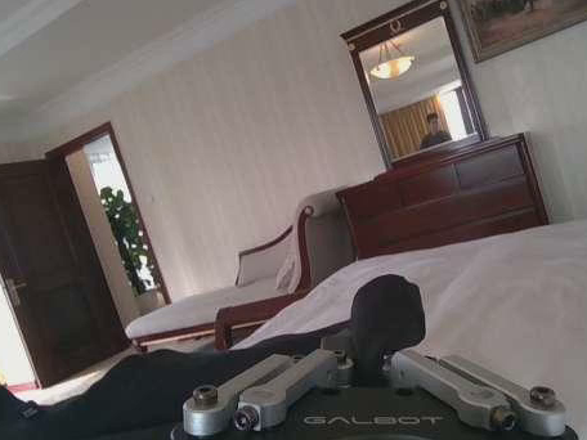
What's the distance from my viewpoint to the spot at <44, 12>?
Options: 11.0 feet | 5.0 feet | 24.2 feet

11.0 feet

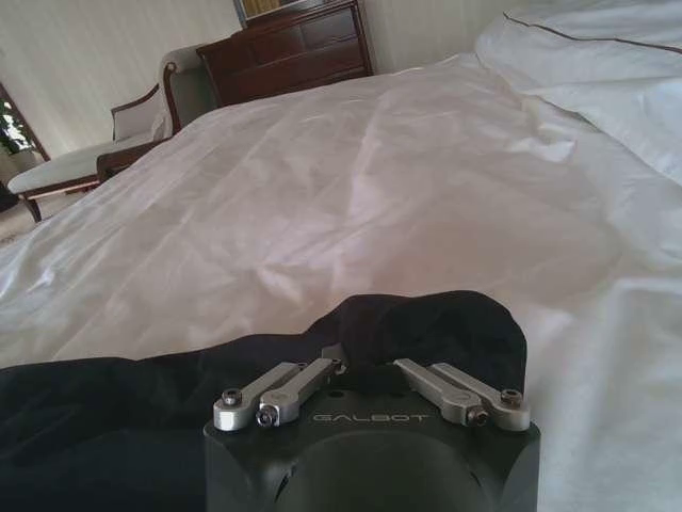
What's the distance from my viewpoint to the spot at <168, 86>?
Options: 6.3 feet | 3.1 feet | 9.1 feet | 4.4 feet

9.1 feet

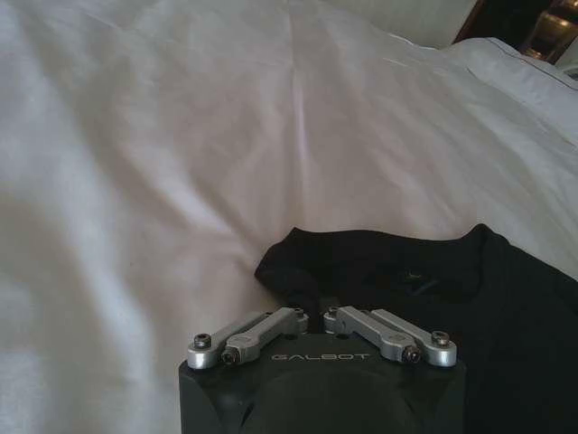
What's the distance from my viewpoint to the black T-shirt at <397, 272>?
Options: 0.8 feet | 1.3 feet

0.8 feet

